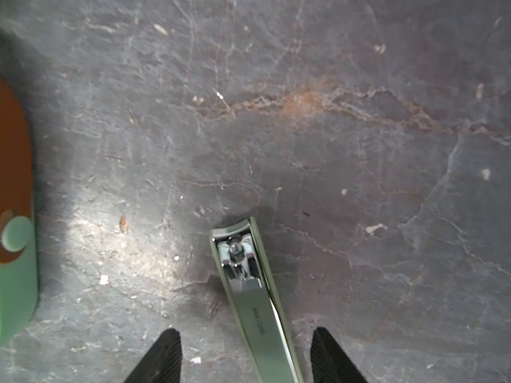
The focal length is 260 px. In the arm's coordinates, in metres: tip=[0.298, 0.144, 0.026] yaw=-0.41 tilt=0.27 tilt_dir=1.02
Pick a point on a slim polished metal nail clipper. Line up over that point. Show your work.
Slim polished metal nail clipper: pixel (254, 306)
Spot straight below the gripper: (246, 323)
Gap right in the image ~ 0.004 m
Gap up in the image ~ 0.008 m
Image right, in the arm's axes = (cos(yaw), sin(yaw)) = (cos(-0.41), sin(-0.41)) = (0.917, -0.399)
Image up, in the arm's axes = (-sin(yaw), cos(yaw)) = (0.399, 0.917)
Move = gap right * image right + gap up * image up = 0.004 * (0.917, -0.399) + 0.008 * (0.399, 0.917) = (0.007, 0.006) m
Target = tip + move = (0.298, 0.144) + (0.007, 0.006) = (0.305, 0.150) m
Length of the move = sqrt(0.007**2 + 0.006**2) = 0.009 m
Already lined up (within 0.02 m)? 0.009 < 0.02, so yes
